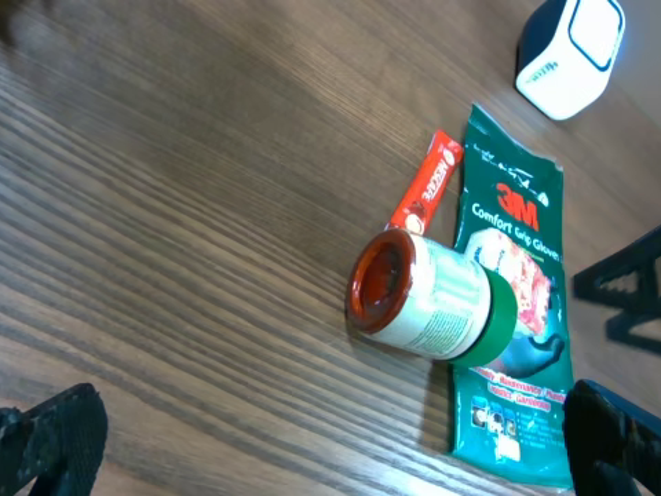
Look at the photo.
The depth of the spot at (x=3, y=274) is 19.3 cm.
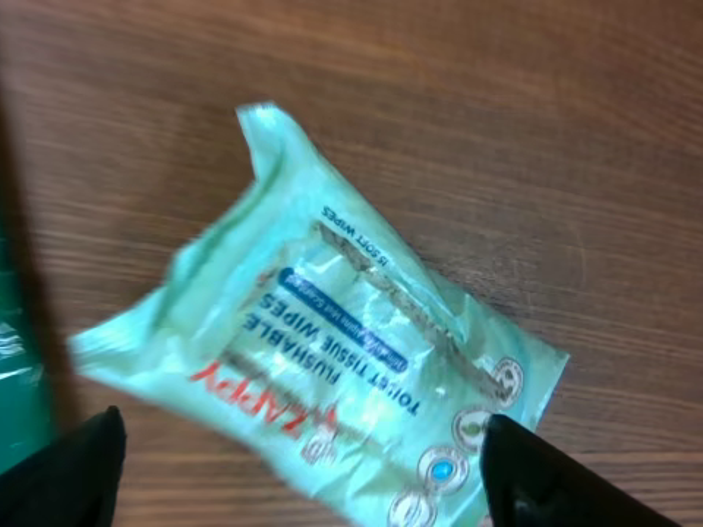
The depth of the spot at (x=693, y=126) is 19.2 cm.
